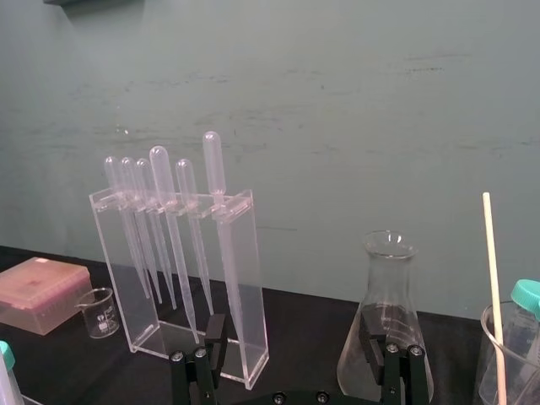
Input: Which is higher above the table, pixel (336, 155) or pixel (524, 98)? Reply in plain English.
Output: Of pixel (336, 155) and pixel (524, 98), pixel (524, 98) is higher.
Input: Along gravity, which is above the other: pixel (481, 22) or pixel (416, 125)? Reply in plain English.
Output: The one that's higher is pixel (481, 22).
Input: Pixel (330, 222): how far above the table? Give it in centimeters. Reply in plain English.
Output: Pixel (330, 222) is 0.0 centimetres above the table.
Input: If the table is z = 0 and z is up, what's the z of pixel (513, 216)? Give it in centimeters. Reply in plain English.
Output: Relative to the table, the height of pixel (513, 216) is 3.7 centimetres.
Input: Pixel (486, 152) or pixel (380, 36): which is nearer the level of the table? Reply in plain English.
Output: Of pixel (486, 152) and pixel (380, 36), pixel (486, 152) is lower.
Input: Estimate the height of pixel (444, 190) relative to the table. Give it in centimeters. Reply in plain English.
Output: Measured up from the table, pixel (444, 190) is at 7.7 centimetres.
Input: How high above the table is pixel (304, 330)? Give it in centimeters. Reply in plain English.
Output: Relative to the table, the height of pixel (304, 330) is 0.0 centimetres.
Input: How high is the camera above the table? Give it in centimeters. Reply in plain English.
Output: The lens's height over the table is 26.8 centimetres.
